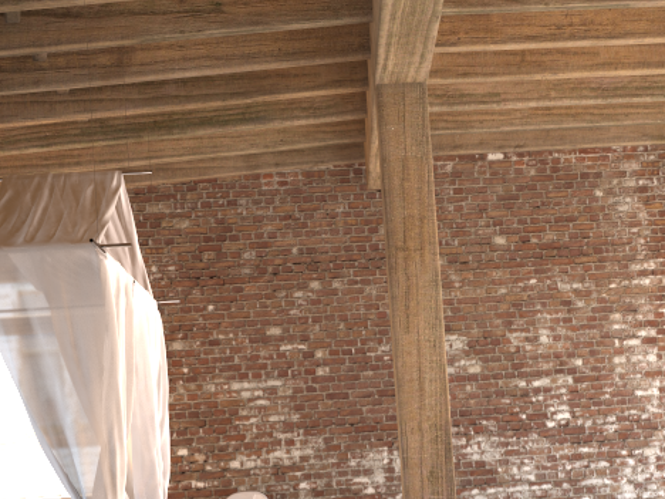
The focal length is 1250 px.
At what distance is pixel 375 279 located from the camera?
9.73 meters

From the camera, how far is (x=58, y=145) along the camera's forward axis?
868cm

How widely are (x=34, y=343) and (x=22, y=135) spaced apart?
2.84 metres

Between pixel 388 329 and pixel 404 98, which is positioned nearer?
pixel 404 98

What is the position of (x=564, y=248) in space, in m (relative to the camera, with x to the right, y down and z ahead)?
(1.81, -0.02, 9.76)

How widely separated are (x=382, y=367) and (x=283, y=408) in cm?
82

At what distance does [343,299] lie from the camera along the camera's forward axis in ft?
31.8

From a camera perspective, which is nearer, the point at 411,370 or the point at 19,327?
the point at 19,327

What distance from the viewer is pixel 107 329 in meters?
6.15

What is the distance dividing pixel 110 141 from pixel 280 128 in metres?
1.27

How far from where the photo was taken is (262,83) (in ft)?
26.7

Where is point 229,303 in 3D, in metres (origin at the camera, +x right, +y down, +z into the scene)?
(-0.78, 0.42, 9.71)

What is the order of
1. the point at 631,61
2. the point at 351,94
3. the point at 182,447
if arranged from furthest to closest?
1. the point at 182,447
2. the point at 351,94
3. the point at 631,61

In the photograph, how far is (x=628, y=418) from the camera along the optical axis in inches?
374

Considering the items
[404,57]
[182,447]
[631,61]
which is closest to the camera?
[404,57]

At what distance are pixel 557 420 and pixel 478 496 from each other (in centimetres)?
86

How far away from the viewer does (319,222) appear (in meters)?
9.82

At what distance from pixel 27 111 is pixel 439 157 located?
10.6 ft

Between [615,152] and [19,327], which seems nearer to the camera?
[19,327]

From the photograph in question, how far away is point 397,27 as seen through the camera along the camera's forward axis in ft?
21.1

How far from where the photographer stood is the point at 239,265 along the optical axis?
384 inches

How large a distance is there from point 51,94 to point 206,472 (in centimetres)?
303

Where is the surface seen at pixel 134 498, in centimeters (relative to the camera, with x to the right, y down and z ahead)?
(-119, 150, 758)
